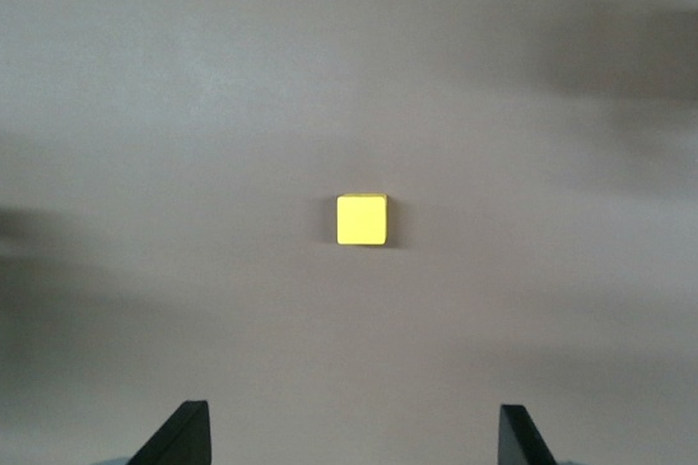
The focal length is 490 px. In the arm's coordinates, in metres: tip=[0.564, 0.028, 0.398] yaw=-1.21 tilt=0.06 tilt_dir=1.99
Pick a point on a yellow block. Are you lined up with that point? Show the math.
Yellow block: pixel (361, 210)
Where the gripper would land: (401, 248)
Offset right in the picture ≈ -0.040 m
Offset up in the picture ≈ 0.045 m
Picture right, in the arm's axes = (cos(yaw), sin(yaw)) = (cos(-1.21), sin(-1.21)) = (0.353, -0.936)
Picture up, in the arm's axes = (-sin(yaw), cos(yaw)) = (0.936, 0.353)
Move = offset right × picture right + offset up × picture up = -0.040 × (0.353, -0.936) + 0.045 × (0.936, 0.353) = (0.028, 0.053) m
New position = tip + move = (0.564, 0.028) + (0.028, 0.053) = (0.592, 0.081) m
Distance to move = √(0.028² + 0.053²) = 0.060 m
Lined up (within 0.02 m)? 0.060 ≥ 0.02, so no
